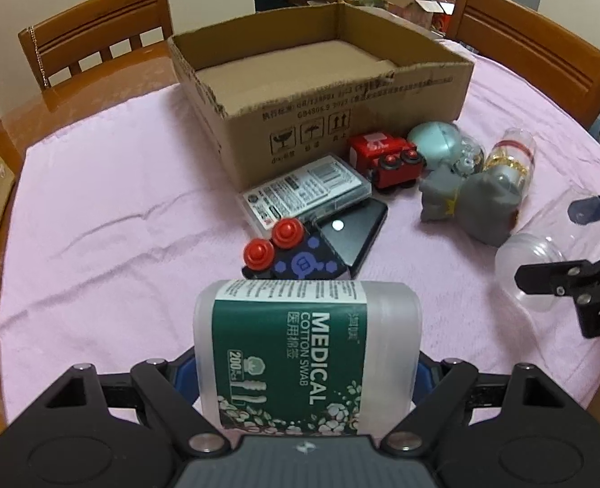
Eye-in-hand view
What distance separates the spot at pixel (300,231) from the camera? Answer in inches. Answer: I'd estimate 7.5in.
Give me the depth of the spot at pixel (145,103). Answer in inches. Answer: Roughly 14.1in from the viewpoint.
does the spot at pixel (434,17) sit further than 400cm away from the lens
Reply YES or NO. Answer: NO
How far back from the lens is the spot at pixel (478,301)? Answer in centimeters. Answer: Maybe 20.1cm.
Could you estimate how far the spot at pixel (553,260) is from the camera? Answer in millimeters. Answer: 148mm or so.
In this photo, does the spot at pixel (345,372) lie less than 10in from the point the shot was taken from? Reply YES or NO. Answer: YES
